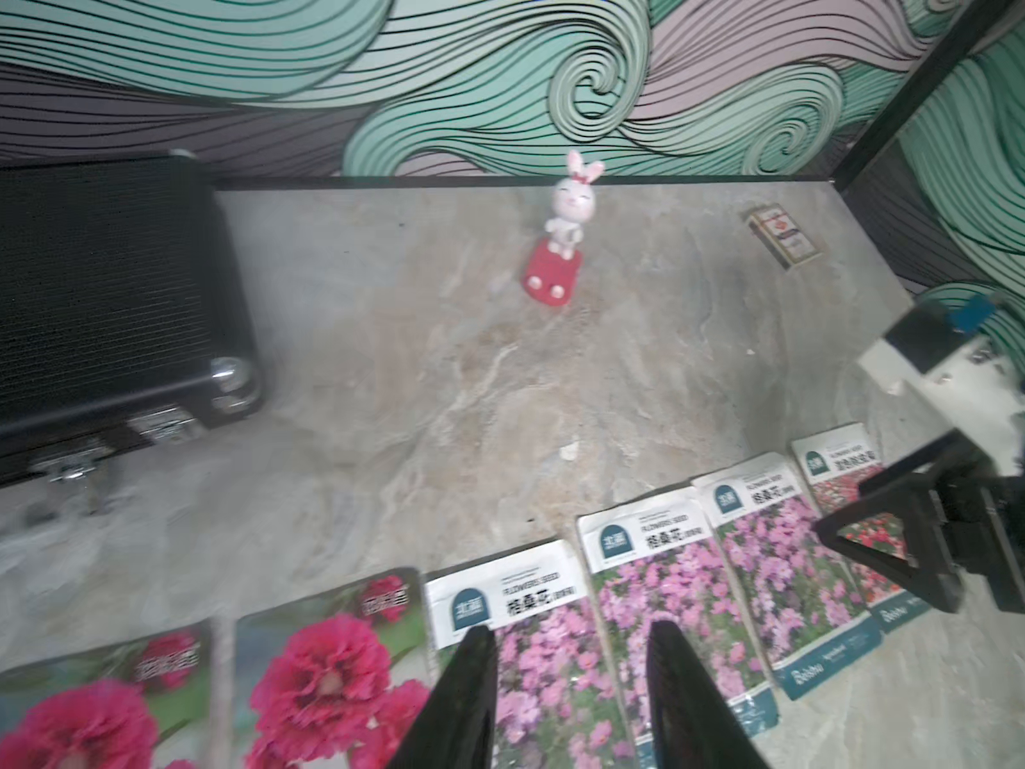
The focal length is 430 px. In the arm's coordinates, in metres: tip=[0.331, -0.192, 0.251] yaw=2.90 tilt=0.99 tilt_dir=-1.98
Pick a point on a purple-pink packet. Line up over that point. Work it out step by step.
Purple-pink packet: at (550, 672)
Going straight down, the gripper lands at: (486, 643)
Gap right in the image ≈ 0.044 m
Gap up in the image ≈ -0.017 m
Image right, in the arm's axes = (cos(yaw), sin(yaw)) = (cos(2.90), sin(2.90)) = (-0.971, 0.239)
Image up, in the arm's axes = (-sin(yaw), cos(yaw)) = (-0.239, -0.971)
Move = gap right * image right + gap up * image up = 0.044 * (-0.971, 0.239) + (-0.017) * (-0.239, -0.971) = (-0.039, 0.027) m
Goal = tip + move = (0.331, -0.192) + (-0.039, 0.027) = (0.292, -0.165) m
Distance to move = sqrt((-0.039)^2 + 0.027^2) = 0.047 m
Already lined up (within 0.02 m)? 0.047 >= 0.02, so no
